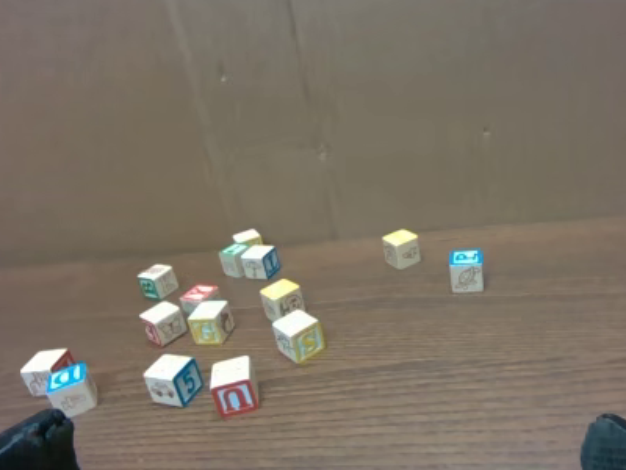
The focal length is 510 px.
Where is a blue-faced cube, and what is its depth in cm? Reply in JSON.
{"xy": [465, 259], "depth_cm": 47.7}
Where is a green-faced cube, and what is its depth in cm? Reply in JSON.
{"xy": [160, 284], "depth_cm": 58.3}
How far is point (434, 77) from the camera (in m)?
0.550
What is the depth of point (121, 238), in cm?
74.5
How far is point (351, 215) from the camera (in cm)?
64.7
